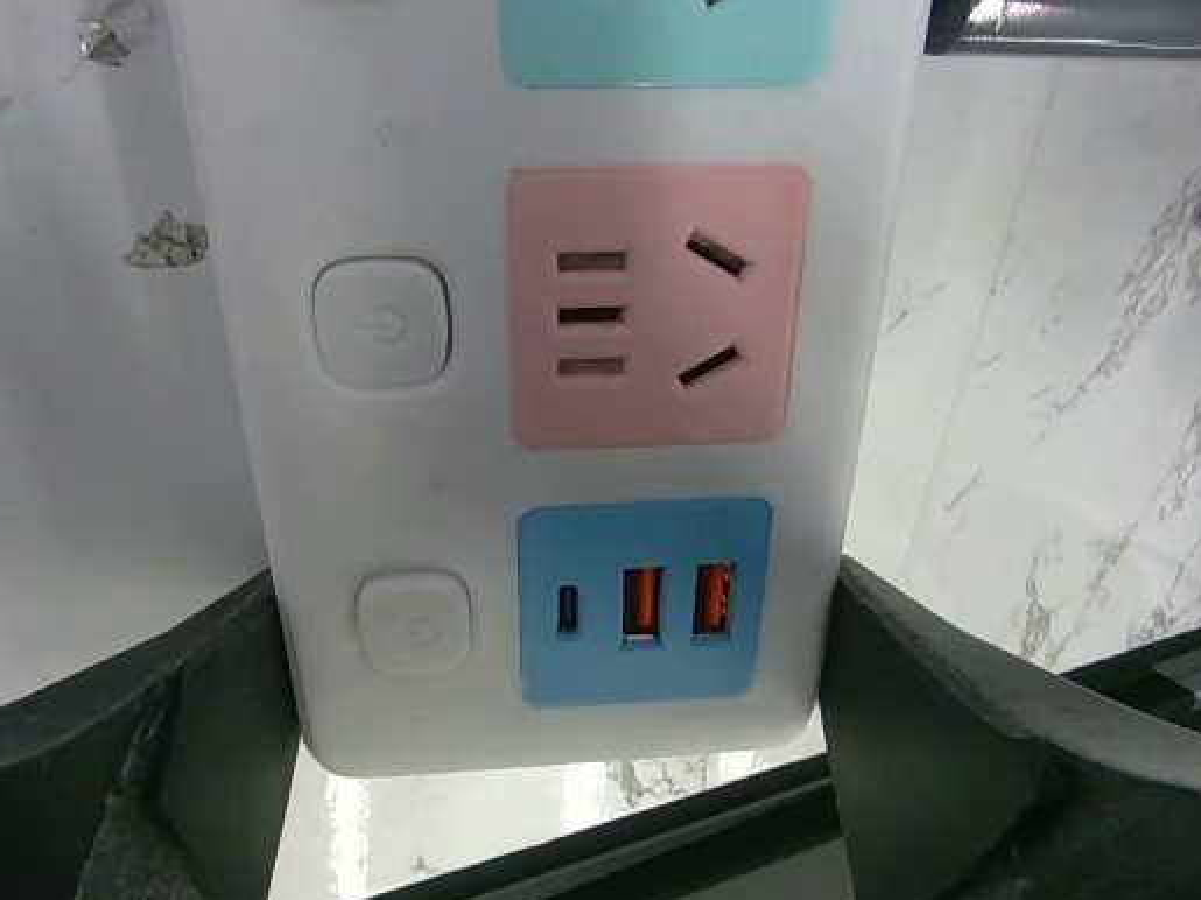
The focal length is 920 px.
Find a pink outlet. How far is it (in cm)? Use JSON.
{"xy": [656, 278], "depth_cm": 10.3}
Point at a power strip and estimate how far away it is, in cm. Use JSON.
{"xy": [525, 150], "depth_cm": 9.4}
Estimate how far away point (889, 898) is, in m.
0.113
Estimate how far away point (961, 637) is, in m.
0.108
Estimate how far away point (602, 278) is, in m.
0.102
